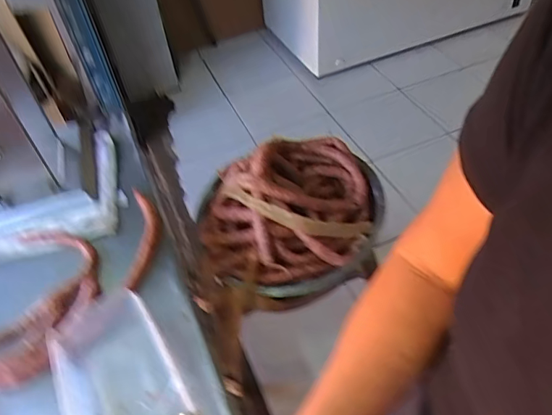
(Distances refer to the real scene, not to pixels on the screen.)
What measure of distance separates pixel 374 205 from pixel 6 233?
2.566 ft

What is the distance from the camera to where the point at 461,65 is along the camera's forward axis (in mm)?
2203

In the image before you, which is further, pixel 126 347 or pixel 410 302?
pixel 126 347

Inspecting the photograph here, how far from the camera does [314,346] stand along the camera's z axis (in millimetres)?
1354

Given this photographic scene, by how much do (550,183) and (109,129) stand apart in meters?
1.057

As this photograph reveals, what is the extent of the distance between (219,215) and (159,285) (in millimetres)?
242

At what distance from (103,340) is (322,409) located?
48.2 centimetres

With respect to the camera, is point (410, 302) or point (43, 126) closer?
point (410, 302)

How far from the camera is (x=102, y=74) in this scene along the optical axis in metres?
1.753

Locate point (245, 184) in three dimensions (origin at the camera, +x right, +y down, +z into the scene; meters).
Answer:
(-0.066, -0.049, 0.983)

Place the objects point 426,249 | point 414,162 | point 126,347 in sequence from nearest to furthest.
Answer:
point 426,249 → point 126,347 → point 414,162

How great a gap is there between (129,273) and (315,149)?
53.8 cm

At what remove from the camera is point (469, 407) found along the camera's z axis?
0.284 meters

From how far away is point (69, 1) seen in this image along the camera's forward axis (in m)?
1.486

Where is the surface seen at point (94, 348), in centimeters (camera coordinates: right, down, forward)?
(-29.1, 22.6, 73.2)

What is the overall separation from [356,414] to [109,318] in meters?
0.492

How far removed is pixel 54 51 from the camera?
1.688 meters

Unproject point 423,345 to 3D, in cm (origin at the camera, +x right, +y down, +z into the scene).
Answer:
(12.4, 11.6, 38.5)

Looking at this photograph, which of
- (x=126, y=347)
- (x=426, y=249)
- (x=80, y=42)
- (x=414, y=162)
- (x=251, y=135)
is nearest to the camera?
(x=426, y=249)

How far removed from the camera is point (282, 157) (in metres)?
1.080

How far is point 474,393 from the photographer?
0.906ft

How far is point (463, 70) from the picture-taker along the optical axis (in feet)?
7.213

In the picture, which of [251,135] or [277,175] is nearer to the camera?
[277,175]
